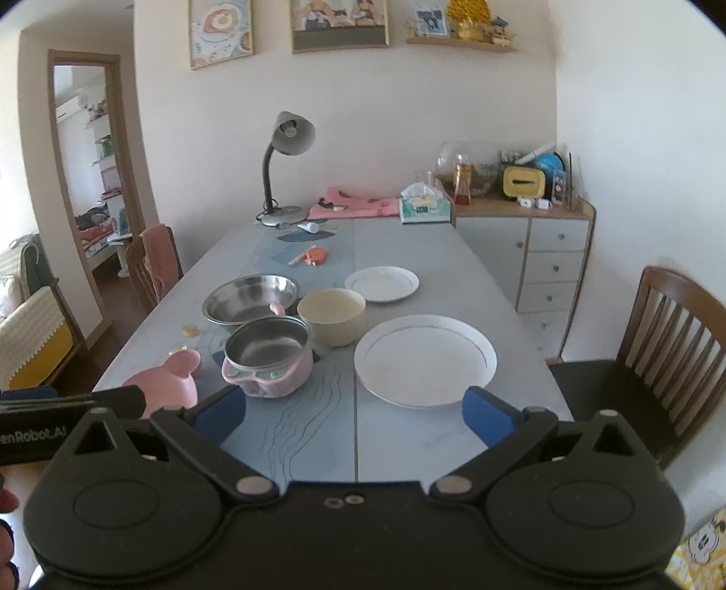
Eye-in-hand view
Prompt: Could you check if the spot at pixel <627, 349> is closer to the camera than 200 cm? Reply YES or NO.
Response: YES

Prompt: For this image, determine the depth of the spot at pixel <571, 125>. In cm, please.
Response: 105.3 cm

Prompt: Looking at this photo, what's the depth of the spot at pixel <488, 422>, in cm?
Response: 10.3 cm

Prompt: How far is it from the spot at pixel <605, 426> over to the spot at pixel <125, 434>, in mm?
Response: 124 mm

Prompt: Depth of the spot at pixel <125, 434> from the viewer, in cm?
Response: 6.4 cm

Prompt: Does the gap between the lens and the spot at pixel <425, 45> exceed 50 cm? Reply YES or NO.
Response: YES

